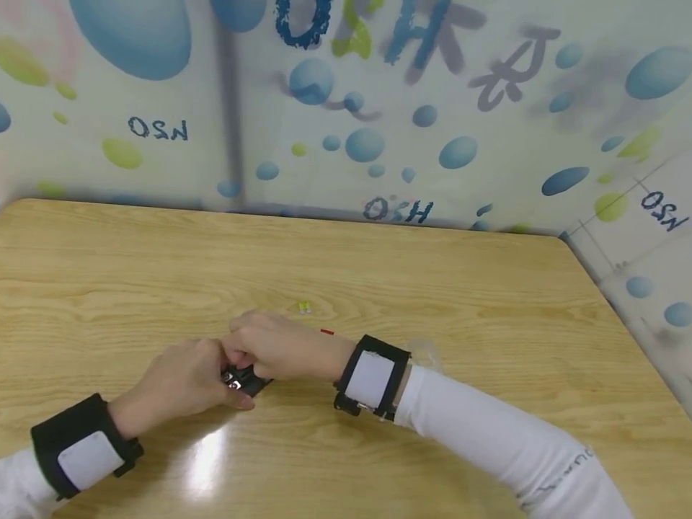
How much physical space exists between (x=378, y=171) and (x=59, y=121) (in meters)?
0.465

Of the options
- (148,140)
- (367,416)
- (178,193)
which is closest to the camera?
(367,416)

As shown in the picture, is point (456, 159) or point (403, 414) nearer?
point (403, 414)

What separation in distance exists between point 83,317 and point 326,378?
331 mm

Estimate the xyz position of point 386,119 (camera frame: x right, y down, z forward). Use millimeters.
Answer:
(59, -226, 505)

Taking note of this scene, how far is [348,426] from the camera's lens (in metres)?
0.398

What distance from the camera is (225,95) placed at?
1.430 feet

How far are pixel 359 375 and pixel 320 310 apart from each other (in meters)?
0.190

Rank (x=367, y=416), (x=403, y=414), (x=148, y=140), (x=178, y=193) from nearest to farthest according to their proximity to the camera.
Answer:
(x=403, y=414), (x=367, y=416), (x=148, y=140), (x=178, y=193)

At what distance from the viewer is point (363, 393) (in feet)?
1.011

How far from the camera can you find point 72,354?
0.382m

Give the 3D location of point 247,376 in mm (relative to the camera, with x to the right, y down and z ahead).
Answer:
(-114, 151, 388)

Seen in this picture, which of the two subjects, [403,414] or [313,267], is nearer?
[403,414]

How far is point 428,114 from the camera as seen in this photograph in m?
0.499

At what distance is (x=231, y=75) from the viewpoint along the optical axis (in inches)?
16.43

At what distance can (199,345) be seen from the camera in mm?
343

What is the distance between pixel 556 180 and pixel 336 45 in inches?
16.03

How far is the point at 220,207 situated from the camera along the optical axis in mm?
574

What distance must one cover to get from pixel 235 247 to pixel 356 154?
254 mm

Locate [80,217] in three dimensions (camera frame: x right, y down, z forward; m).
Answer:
(-0.423, -0.074, 0.511)

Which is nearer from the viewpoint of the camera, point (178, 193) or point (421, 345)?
point (421, 345)

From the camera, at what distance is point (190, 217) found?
550mm

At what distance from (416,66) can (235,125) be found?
25.5 centimetres
